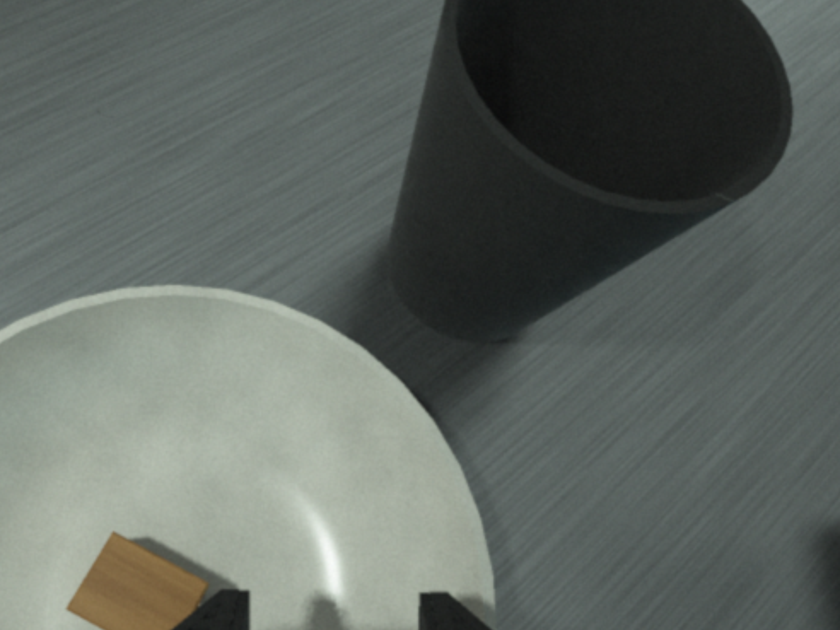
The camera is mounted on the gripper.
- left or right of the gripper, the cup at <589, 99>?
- Right
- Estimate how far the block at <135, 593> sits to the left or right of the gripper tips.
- 5.1 cm to the left
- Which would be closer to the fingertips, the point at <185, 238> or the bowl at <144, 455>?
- The bowl at <144, 455>
